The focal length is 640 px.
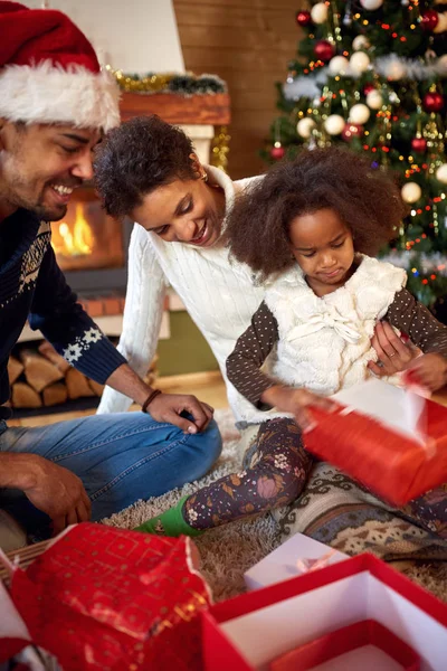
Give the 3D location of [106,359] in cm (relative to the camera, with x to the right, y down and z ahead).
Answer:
(-30, 6, 163)

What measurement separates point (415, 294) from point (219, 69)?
1796 mm

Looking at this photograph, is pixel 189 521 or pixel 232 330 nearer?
pixel 189 521

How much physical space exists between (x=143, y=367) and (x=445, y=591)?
40.1 inches

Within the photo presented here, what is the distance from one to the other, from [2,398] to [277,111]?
2.75m

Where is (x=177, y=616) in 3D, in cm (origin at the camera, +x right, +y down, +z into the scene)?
(-6, 35, 79)

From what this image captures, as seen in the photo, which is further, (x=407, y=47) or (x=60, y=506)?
(x=407, y=47)

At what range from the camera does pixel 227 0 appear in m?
3.48

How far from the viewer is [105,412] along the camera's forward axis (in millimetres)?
1865

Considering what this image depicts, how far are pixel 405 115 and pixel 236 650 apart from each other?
2533mm

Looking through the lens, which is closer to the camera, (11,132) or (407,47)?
(11,132)

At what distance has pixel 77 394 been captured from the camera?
283 cm

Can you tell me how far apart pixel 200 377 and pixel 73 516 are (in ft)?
6.23

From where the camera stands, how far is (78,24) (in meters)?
2.83

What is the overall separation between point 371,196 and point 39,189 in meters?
0.70

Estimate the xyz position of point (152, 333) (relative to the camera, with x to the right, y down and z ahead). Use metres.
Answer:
(-0.21, 0.00, 1.86)

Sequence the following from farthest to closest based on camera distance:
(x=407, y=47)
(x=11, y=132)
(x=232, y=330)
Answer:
(x=407, y=47)
(x=232, y=330)
(x=11, y=132)

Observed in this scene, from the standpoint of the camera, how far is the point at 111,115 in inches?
48.2

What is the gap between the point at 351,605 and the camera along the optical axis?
0.87 meters

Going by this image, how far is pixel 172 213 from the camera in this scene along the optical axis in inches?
55.3

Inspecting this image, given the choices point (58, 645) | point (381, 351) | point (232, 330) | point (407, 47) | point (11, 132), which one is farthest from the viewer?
point (407, 47)

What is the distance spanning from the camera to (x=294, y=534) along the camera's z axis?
132cm

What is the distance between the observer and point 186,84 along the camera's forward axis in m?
2.76
